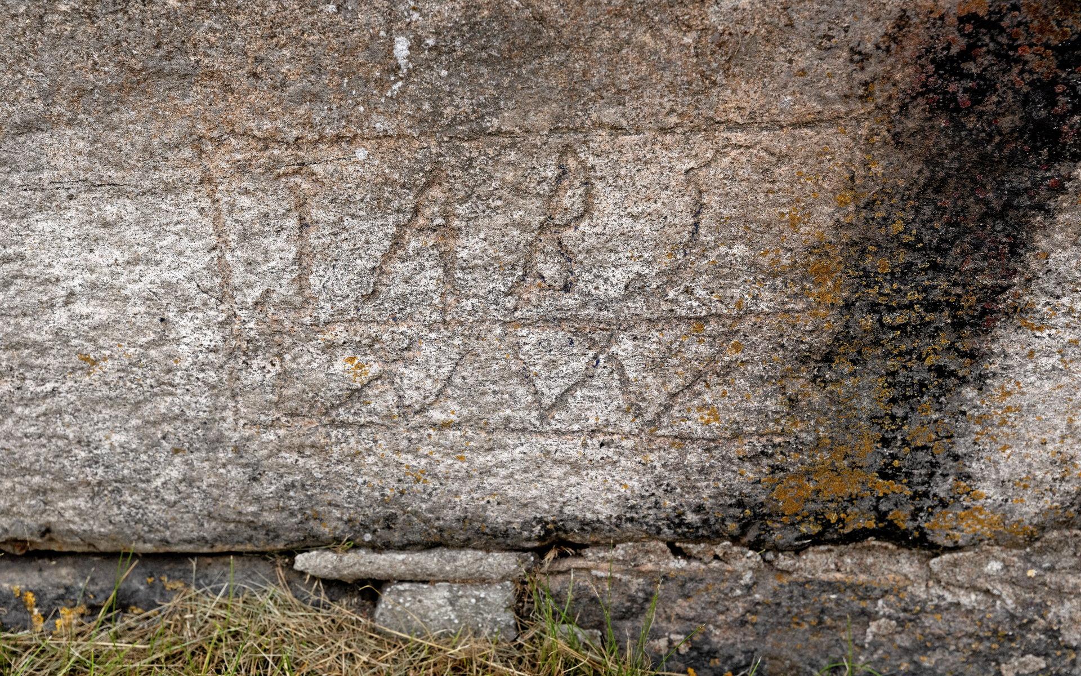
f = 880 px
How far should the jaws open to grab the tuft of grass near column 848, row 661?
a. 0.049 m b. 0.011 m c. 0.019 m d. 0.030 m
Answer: a. 0.049 m
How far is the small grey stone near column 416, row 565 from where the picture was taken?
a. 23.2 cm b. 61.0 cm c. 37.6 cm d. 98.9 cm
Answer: d. 98.9 cm
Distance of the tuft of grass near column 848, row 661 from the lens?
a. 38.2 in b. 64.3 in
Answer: a. 38.2 in
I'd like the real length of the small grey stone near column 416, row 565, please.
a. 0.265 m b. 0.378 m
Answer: a. 0.265 m
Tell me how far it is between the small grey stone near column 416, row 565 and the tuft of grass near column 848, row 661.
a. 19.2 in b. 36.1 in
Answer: a. 19.2 in
